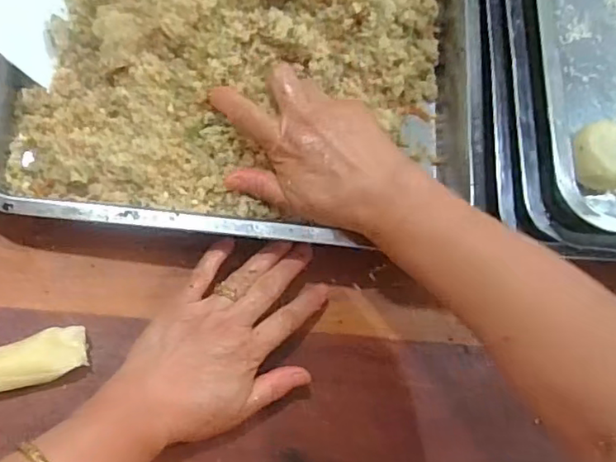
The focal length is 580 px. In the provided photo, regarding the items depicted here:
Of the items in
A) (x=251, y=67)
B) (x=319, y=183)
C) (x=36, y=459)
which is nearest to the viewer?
(x=36, y=459)

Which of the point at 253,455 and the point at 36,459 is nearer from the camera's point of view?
the point at 36,459

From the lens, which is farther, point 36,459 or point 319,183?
point 319,183

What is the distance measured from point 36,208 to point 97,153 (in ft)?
0.226

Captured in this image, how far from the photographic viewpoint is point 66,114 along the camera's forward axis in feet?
1.464

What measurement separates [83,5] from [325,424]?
0.392m

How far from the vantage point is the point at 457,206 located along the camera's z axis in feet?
1.254

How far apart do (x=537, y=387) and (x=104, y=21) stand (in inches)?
16.13

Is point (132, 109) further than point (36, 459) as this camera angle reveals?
Yes

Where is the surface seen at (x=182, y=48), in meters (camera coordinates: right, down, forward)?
(-0.101, -0.143, 0.460)

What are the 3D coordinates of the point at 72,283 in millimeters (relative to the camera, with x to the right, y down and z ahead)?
(-184, 41, 430)

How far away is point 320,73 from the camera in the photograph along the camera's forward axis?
0.488 metres

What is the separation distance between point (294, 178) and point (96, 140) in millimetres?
159

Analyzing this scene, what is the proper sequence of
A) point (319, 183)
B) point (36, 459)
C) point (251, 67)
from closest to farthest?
point (36, 459)
point (319, 183)
point (251, 67)

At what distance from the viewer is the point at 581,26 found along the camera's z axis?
21.32 inches

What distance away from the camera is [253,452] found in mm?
428

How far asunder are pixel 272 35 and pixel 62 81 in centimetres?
17.1

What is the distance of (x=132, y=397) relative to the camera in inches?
14.40

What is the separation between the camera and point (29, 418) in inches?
15.49

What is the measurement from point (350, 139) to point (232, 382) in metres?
0.191

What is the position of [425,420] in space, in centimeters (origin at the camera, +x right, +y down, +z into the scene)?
(9.1, 15.2, 46.7)

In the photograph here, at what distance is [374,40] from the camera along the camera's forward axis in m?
0.502

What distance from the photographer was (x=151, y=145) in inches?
17.68
